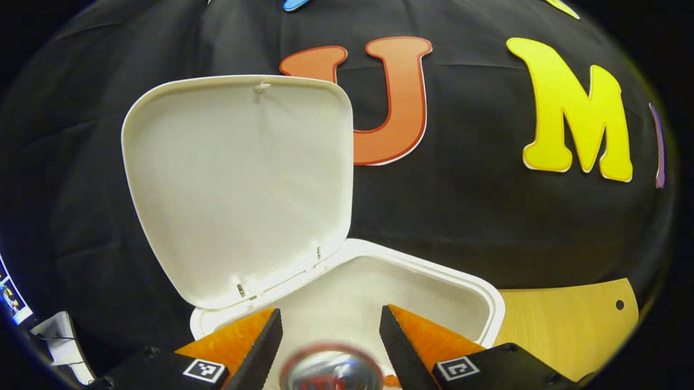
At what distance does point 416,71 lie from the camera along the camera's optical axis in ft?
1.203

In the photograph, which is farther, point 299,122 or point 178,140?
point 299,122

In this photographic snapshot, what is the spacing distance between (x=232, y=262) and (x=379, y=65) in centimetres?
44.0

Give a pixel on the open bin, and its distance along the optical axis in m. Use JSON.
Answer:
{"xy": [455, 296], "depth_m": 0.172}

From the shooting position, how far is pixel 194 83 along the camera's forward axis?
10.9 centimetres

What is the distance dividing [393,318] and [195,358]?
0.108 m

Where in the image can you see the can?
[330, 382]

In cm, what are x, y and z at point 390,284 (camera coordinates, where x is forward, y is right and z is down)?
(23.0, 4.8, 10.8)

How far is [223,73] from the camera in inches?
17.77

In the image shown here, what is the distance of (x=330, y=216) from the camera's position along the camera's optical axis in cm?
24.3

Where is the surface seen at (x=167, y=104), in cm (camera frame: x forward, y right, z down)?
(10.0, -10.6, -6.5)

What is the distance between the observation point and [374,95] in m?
0.407

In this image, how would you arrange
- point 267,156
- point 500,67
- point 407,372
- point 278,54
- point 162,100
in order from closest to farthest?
point 407,372 < point 162,100 < point 267,156 < point 500,67 < point 278,54

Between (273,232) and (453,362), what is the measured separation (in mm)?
172

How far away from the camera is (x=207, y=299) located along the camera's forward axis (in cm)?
14.5

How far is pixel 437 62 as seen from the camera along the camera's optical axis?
13.66 inches

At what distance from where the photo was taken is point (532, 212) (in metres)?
0.346

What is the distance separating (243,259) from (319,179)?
106 millimetres

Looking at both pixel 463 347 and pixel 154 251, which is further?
pixel 154 251
